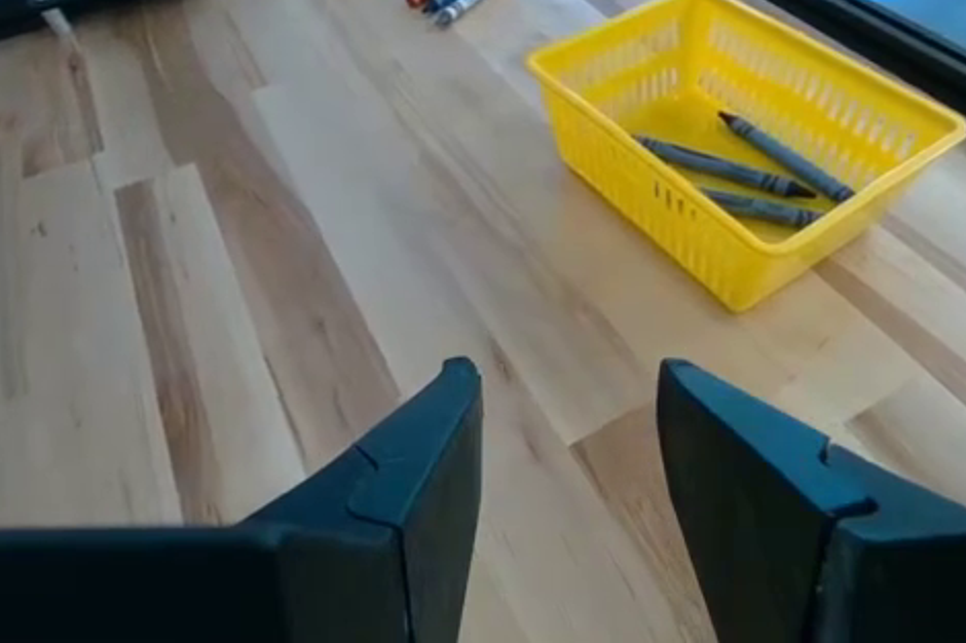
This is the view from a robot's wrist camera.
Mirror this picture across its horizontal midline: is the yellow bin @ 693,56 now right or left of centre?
Right
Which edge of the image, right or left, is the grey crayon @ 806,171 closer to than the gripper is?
Right
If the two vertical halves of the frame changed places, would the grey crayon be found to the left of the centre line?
Yes
